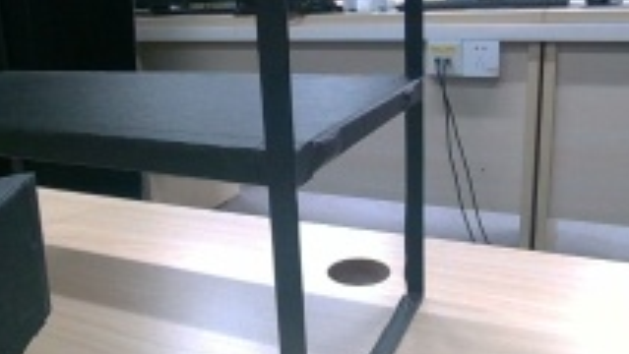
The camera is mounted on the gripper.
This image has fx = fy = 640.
(1) From where the camera is, is the spot at pixel (234, 160) the more distant one compared to the spot at pixel (438, 140)?
Solution: no
(2) what is distance of the spot at pixel (273, 57) to the camera
In mm, please.
Solution: 145
(3) What's the distance from my viewpoint to the spot at pixel (394, 193), in mm?
Solution: 826
(4) Depth to the spot at pixel (349, 258), please. In mm, please.
Solution: 345
(5) Calculate the distance from the spot at pixel (358, 175) to the spot at pixel (438, 140). In mm, please.
Solution: 125
(6) Estimate the depth separation of the spot at pixel (358, 175) relative to the spot at pixel (494, 325). In mm, please.
Solution: 566
(7) Now find how far the spot at pixel (394, 193) is from the spot at pixel (234, 160). In mm, please.
Solution: 678
